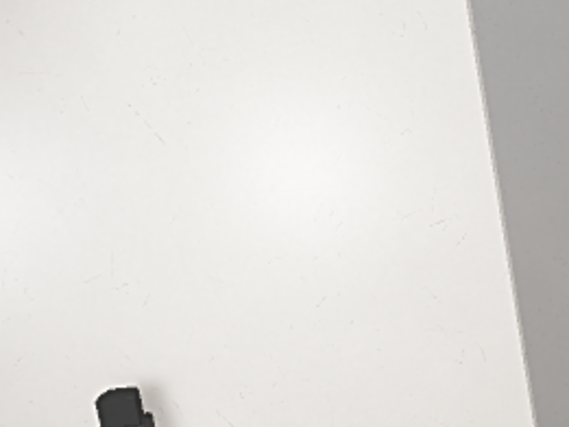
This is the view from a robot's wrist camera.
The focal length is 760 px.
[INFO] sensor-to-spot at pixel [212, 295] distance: 36.1 cm
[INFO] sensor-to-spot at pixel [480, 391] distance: 35.4 cm
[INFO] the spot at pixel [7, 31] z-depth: 34.9 cm
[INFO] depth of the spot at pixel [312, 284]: 35.4 cm
